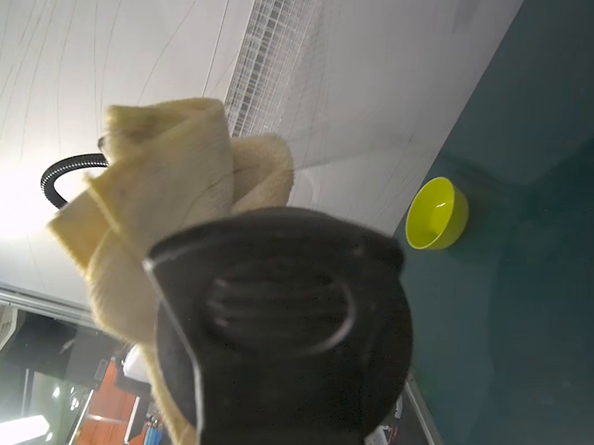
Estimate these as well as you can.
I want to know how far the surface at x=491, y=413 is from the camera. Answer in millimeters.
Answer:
458 millimeters
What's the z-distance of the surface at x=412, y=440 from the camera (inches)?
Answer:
21.7 inches
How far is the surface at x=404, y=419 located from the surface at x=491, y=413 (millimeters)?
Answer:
158 millimeters
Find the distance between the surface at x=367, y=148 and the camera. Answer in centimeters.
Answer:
74.8 centimeters
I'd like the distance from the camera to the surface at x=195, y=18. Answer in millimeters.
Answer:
625 millimeters
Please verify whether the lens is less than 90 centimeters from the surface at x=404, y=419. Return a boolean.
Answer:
True
